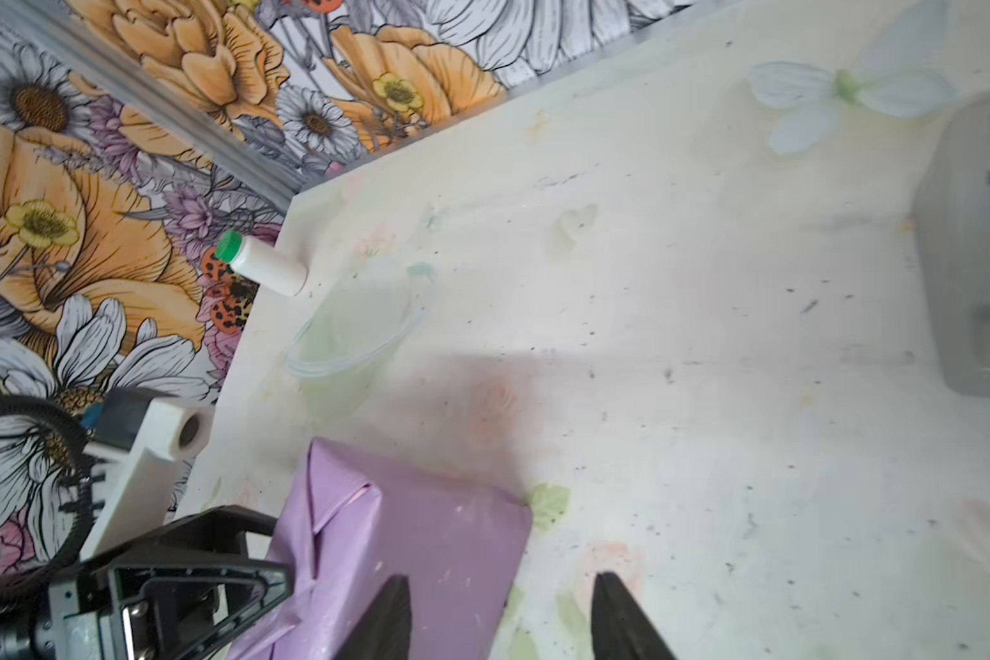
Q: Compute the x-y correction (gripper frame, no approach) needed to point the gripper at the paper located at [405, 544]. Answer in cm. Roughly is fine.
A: Left by 5 cm, then down by 10 cm.
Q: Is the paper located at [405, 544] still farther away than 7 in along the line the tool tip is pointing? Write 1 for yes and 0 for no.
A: 0
